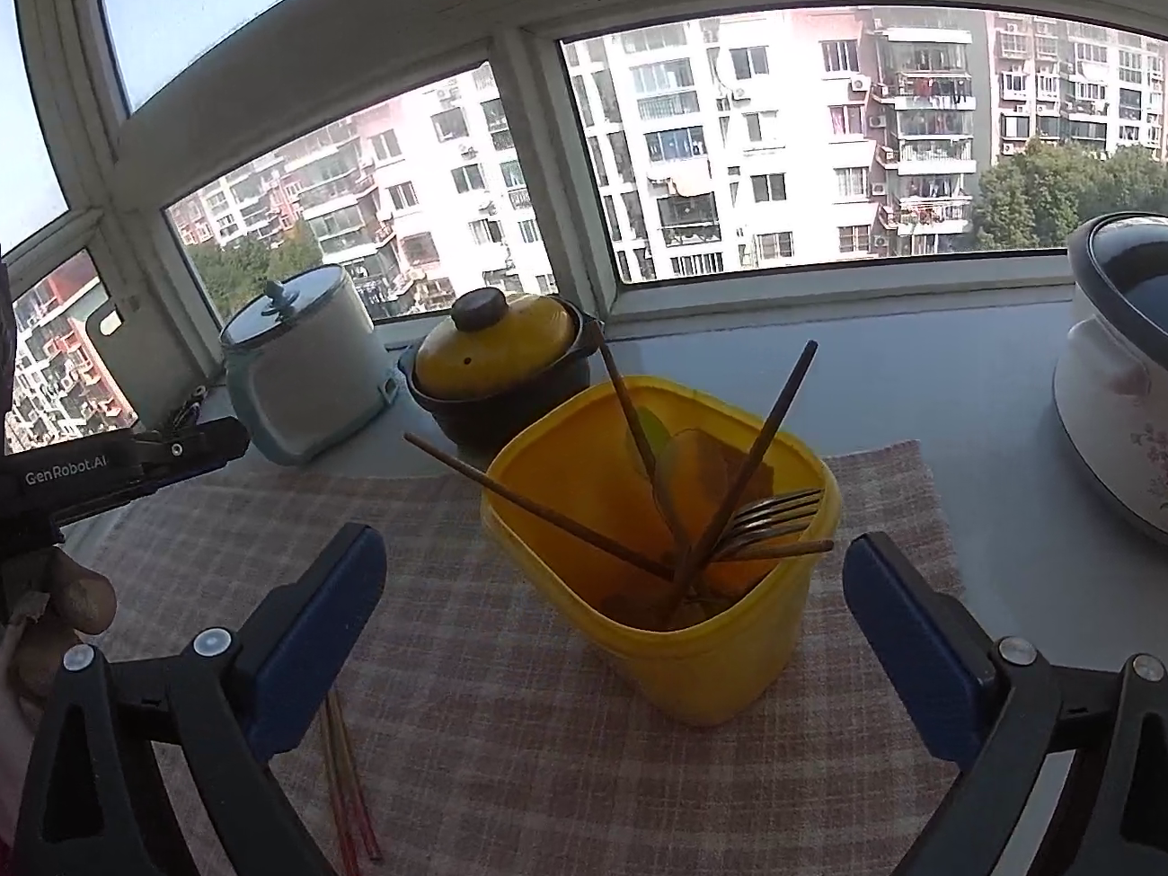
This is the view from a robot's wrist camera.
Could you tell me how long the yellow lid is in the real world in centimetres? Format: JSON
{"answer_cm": 14.4}
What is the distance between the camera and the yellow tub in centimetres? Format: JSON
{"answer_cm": 18.5}
